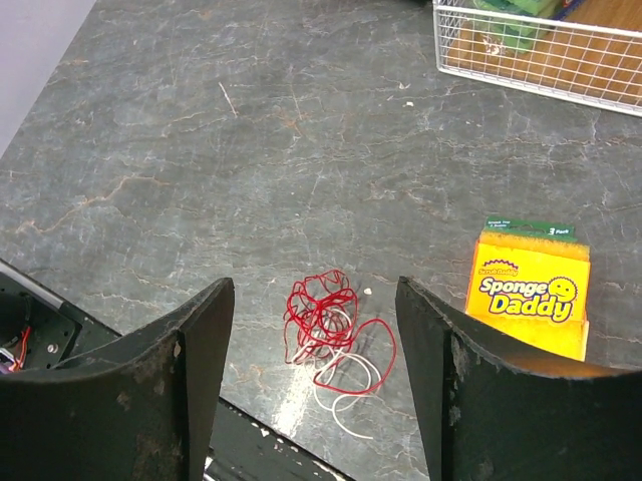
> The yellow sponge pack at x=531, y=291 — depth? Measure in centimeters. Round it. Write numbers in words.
Twenty-six centimetres
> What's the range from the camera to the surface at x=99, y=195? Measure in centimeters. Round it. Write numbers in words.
Fifty-two centimetres
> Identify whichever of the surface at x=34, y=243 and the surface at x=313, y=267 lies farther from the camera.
The surface at x=34, y=243
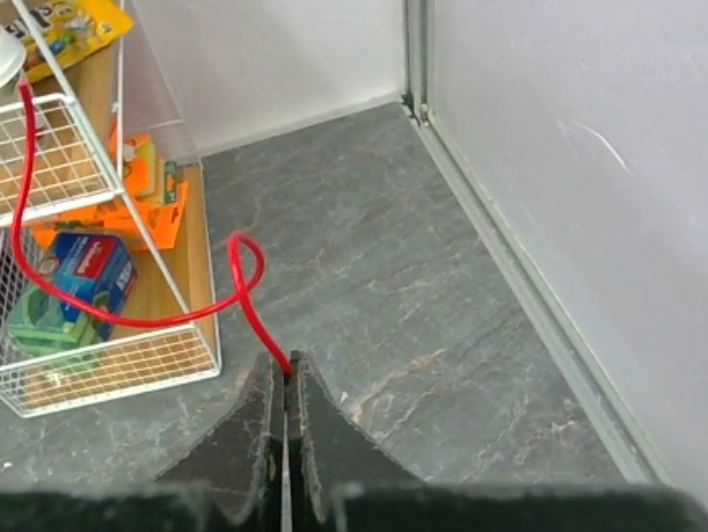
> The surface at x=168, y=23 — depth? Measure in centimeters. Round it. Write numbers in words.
Seventy centimetres
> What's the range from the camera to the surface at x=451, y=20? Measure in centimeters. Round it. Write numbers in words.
Seventy centimetres
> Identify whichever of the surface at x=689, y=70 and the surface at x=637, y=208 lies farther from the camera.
The surface at x=637, y=208
